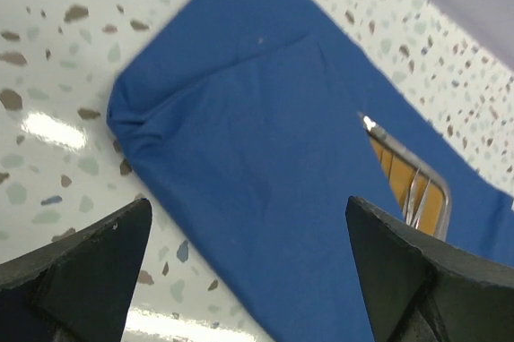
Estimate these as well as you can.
Which way must you shift to be aligned with the cloth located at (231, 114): left or right? Tell me briefly. The answer is left.
How far must the end effector move forward until its tips are level with the cloth (mm)? Tell me briefly. Roughly 208 mm.
